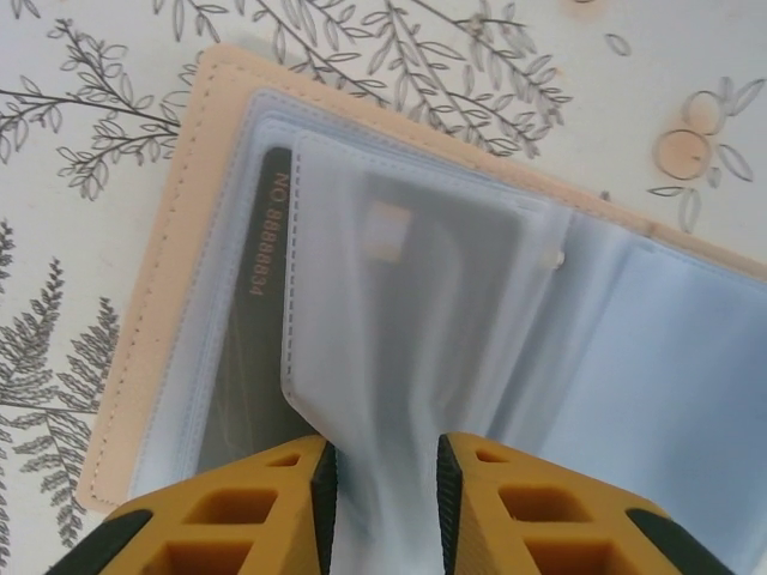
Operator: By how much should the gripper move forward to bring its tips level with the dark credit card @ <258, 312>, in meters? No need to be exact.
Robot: Around 0.02 m forward.
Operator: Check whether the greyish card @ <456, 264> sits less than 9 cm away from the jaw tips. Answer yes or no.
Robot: yes
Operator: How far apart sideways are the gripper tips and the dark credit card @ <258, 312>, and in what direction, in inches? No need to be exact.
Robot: For the dark credit card @ <258, 312>: 1 in left.
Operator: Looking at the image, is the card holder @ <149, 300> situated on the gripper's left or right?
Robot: Left!
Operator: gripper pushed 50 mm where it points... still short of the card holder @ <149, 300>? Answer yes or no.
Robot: no
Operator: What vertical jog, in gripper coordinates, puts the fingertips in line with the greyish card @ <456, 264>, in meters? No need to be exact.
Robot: For the arm to point straight at the greyish card @ <456, 264>, its up/down shift in gripper coordinates is 0.03 m up.
